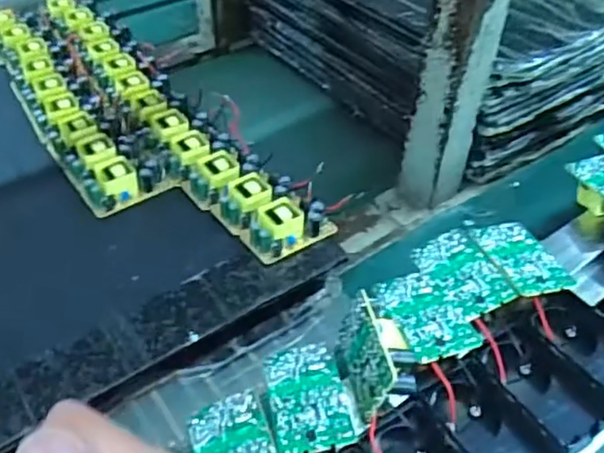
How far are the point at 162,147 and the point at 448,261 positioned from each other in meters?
0.26

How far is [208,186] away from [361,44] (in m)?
0.22

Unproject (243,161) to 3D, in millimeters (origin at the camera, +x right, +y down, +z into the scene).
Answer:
(-46, -51, 484)

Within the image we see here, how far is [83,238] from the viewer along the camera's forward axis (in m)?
0.45

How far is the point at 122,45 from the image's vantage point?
0.61m

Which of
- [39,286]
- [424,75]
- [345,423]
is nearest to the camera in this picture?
[345,423]

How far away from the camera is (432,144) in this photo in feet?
1.61

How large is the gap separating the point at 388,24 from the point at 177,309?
12.35 inches

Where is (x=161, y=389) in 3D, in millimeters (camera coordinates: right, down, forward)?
(-91, 105, 397)

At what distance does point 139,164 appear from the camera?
0.48 m

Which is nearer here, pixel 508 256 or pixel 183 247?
pixel 508 256

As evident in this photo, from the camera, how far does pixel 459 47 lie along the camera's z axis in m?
0.43

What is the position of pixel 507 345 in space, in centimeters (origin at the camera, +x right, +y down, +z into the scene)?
(11.8, 6.8, 35.7)

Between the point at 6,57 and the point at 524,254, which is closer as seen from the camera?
the point at 524,254

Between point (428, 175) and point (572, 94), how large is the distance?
159 mm

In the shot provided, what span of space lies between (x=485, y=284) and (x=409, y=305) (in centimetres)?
4.9

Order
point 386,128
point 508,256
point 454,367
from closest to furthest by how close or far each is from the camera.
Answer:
point 454,367
point 508,256
point 386,128

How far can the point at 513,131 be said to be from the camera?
522mm

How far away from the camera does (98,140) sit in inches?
19.50

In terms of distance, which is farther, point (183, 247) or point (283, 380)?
point (183, 247)

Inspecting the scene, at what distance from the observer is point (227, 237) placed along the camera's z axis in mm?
452

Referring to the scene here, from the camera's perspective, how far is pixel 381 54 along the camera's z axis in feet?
1.84

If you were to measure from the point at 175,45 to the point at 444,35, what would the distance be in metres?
0.39
